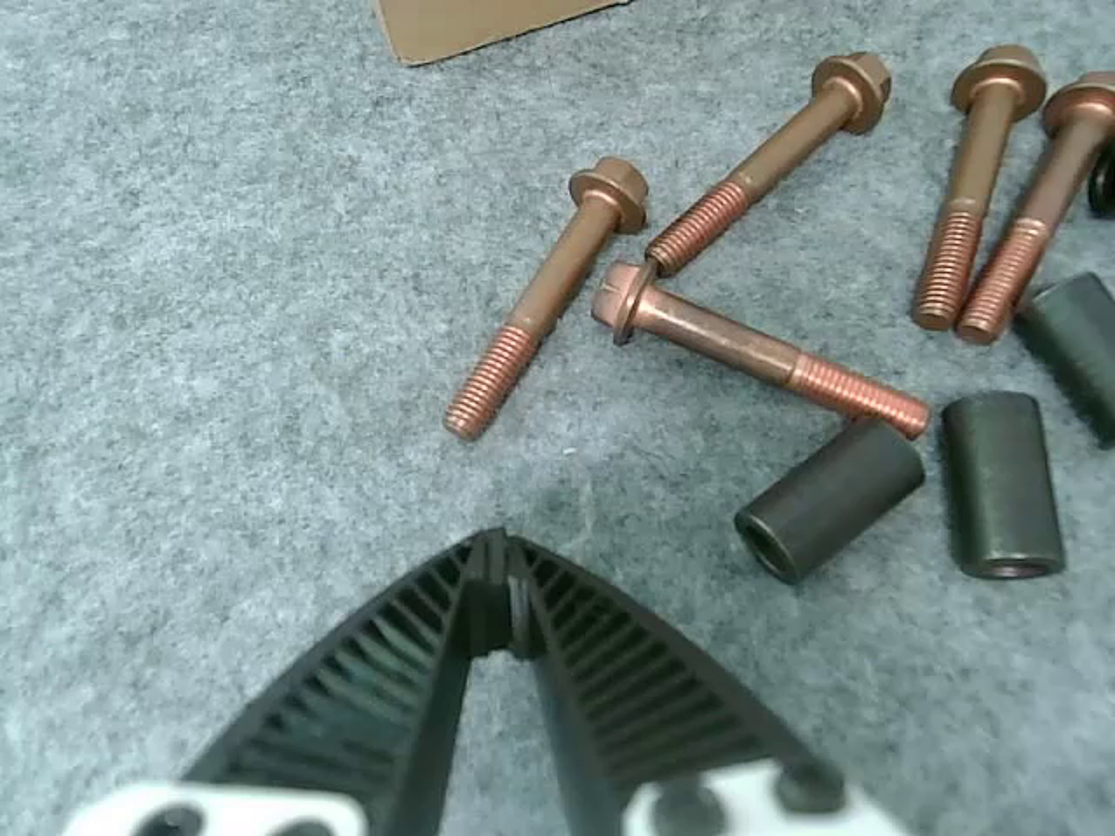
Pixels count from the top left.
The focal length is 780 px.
Prompt: What would you say the width of the sleeve is (cm)?
Response: 1.7

Prompt: Before I go further, how long is the sleeve (cm)?
Response: 3.7

Prompt: How far away from the viewer does the sleeve sit (cm)?
Response: 15.0

